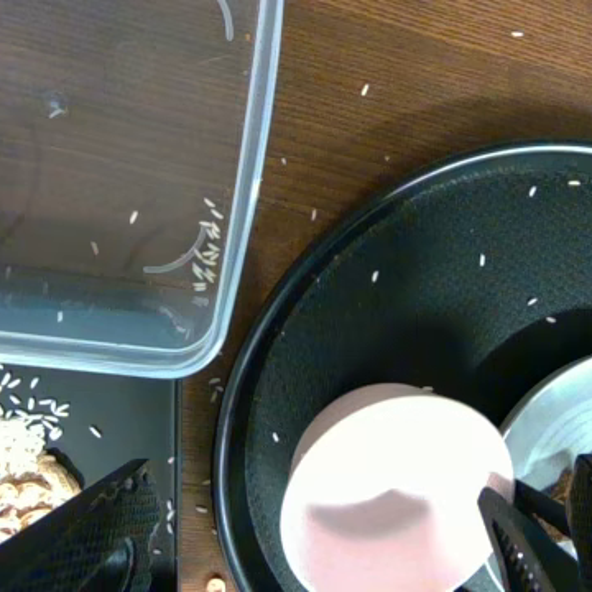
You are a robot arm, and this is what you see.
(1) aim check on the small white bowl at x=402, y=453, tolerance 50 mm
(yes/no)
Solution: no
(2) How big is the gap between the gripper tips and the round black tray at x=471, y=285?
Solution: 215 mm
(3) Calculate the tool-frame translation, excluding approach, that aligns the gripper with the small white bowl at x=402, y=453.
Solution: right: 18 mm, then down: 122 mm
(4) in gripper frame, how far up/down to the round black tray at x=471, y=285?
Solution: down: 53 mm
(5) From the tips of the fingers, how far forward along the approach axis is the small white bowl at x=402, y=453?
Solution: 142 mm
